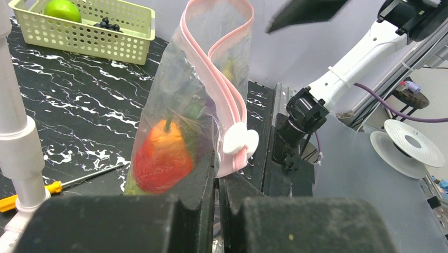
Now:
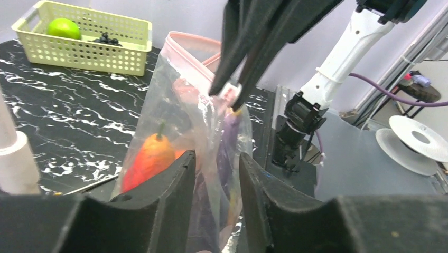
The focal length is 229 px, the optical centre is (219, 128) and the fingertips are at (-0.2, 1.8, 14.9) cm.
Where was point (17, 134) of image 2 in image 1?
[27, 118]
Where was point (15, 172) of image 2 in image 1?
[22, 158]
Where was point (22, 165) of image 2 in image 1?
[30, 152]
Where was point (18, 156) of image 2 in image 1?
[27, 141]
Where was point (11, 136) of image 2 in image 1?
[22, 120]
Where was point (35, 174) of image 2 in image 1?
[41, 162]
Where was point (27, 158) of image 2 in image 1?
[35, 145]
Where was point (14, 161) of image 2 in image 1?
[21, 147]
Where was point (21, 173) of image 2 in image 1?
[29, 159]
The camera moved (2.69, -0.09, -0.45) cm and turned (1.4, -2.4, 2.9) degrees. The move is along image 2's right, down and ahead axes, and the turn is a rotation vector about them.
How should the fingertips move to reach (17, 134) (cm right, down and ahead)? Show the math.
Match in image 1: (27, 118)
Lens distortion: small
With the camera's turn undone = (27, 118) rotated by (-1.4, 2.4, -2.9) degrees = (43, 133)
Disparity in x = 43 − 17 = 26 px
Pixels from centre = 43 − 219 = -176 px
Depth = (focal length × move right − pixels from centre × move ahead) ÷ disparity = (229 × 2.69 − (-176) × (-0.45)) ÷ 26 = (616.01 − 79.2) ÷ 26 = 536.81 ÷ 26 = 20.6 cm
Right of the camera ≈ -18.5 cm
Down from the camera ≈ 0.5 cm
Offset = (right, down, depth) − fingertips = (-18.5, 0.5, 20.6) − (-0.2, 1.8, 14.9) = (-18.3, -1.3, 5.7) cm
Between the fingers? no
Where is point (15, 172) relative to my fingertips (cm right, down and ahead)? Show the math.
Match in image 1: (22, 158)
Lens distortion: small
With the camera's turn undone = (22, 158) rotated by (-1.4, 2.4, -2.9) degrees = (39, 172)
Disparity in x = 39 − 15 = 24 px
Pixels from centre = 39 − 219 = -180 px
Depth = (focal length × move right − pixels from centre × move ahead) ÷ disparity = (229 × 2.69 − (-180) × (-0.45)) ÷ 24 = (616.01 − 81) ÷ 24 = 535.01 ÷ 24 = 22.3 cm
Right of the camera ≈ -20.2 cm
Down from the camera ≈ 4.4 cm
Offset = (right, down, depth) − fingertips = (-20.2, 4.4, 22.3) − (-0.2, 1.8, 14.9) = (-20.0, 2.6, 7.4) cm
Between the fingers? no
